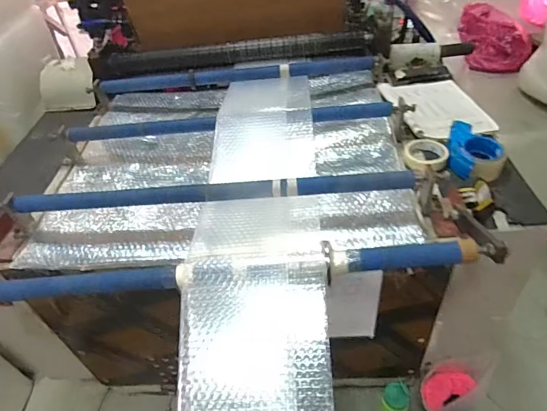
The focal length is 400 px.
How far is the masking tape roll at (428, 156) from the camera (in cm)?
93.1
